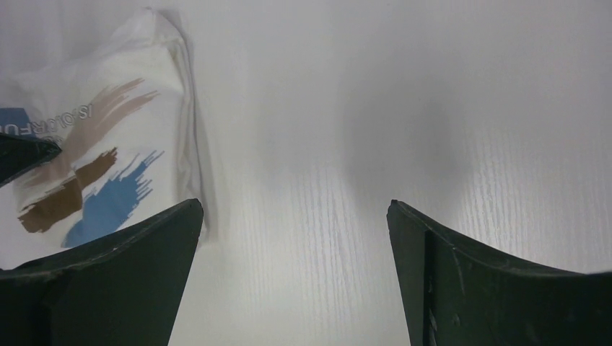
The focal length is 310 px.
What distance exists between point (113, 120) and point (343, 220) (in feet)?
0.794

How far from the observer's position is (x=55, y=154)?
1.061ft

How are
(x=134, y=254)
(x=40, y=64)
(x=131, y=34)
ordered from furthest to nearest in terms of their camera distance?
(x=40, y=64) → (x=131, y=34) → (x=134, y=254)

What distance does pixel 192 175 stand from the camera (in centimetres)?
28.8

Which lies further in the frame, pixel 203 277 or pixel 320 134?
pixel 203 277

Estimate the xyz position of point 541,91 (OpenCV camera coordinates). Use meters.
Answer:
(0.147, -0.049, 0.189)

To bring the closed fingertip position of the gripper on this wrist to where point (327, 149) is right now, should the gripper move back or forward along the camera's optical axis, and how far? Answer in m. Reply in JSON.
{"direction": "forward", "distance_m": 0.096}

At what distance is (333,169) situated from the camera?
0.798 feet

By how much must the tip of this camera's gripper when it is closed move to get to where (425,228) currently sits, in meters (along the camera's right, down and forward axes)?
(0.047, 0.001, -0.047)

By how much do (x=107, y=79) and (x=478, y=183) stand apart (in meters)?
0.342

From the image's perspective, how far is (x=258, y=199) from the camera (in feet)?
0.887

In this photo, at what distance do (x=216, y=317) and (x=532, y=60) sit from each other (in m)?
0.325

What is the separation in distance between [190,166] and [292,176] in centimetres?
10.1

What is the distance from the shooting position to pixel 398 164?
0.735 feet

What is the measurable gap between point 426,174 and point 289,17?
165 mm

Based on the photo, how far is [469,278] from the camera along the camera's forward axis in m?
0.072

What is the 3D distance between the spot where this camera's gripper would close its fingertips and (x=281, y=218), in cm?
11.6

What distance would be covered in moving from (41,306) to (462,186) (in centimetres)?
21.8

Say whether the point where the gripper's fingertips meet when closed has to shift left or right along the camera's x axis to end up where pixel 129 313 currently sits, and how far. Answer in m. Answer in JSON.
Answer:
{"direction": "left", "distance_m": 0.045}

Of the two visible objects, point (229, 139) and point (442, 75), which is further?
point (229, 139)

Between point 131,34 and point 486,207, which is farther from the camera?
point 131,34

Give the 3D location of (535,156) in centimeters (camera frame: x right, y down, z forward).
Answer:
(14.6, -0.9, 19.1)

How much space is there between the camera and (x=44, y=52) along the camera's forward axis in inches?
15.23

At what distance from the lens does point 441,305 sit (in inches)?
3.46

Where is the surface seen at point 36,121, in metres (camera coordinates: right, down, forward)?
(-0.295, -0.055, 0.339)

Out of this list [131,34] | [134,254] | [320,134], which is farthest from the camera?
[131,34]

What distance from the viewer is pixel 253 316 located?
0.912 ft
